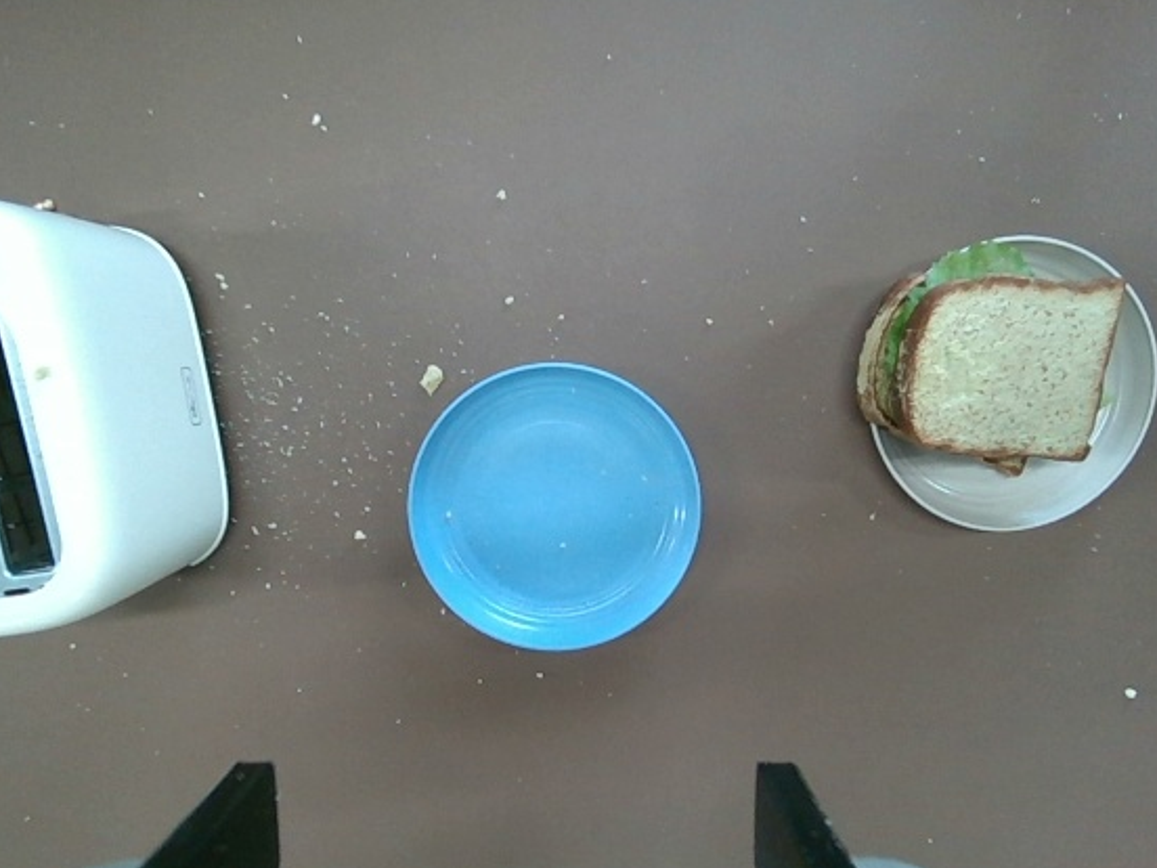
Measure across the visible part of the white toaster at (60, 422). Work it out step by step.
Physical size ≈ 21.5 cm
Opposite edges: (60, 214), (60, 623)
Size in the image = 623 - 214 = 409 px
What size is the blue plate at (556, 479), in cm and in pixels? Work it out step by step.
Physical size ≈ 19.6 cm
Opposite edges: (409, 506), (699, 506)
Size in the image = 699 - 409 = 290 px
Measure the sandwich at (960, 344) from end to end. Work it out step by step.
Physical size ≈ 14.4 cm
Opposite edges: (875, 318), (1101, 388)
Size in the image = sqrt((1101 - 875)^2 + (388 - 318)^2) = 237 px
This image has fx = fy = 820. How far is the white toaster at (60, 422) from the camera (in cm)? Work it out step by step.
Distance = focal length * physical size / size in the image = 820 * 21.5 / 409 = 43.1 cm
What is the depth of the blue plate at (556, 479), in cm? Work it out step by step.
Distance = focal length * physical size / size in the image = 820 * 19.6 / 290 = 55.4 cm
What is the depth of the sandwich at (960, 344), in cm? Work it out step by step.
Distance = focal length * physical size / size in the image = 820 * 14.4 / 237 = 49.8 cm
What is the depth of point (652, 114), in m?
0.535
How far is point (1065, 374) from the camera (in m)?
0.492
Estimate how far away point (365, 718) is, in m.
0.595
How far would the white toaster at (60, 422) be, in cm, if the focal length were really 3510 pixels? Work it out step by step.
Distance = focal length * physical size / size in the image = 3510 * 21.5 / 409 = 184.5 cm
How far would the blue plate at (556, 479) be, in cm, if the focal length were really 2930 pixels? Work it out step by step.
Distance = focal length * physical size / size in the image = 2930 * 19.6 / 290 = 198.0 cm
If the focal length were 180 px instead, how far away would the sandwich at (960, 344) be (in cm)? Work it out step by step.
Distance = focal length * physical size / size in the image = 180 * 14.4 / 237 = 10.9 cm
